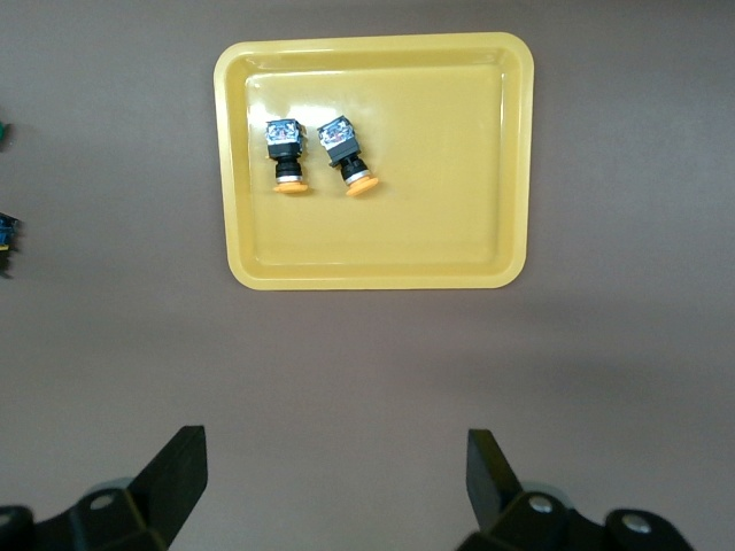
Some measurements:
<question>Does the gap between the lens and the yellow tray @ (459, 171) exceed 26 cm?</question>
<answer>yes</answer>
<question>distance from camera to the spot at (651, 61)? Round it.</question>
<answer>47 cm</answer>
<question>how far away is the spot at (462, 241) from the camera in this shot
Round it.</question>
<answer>52 cm</answer>
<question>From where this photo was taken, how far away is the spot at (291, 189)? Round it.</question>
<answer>49 cm</answer>
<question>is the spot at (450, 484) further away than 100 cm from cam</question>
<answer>no</answer>
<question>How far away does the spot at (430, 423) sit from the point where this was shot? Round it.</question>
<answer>56 cm</answer>
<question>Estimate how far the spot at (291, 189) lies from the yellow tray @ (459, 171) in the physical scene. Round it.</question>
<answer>19 cm</answer>
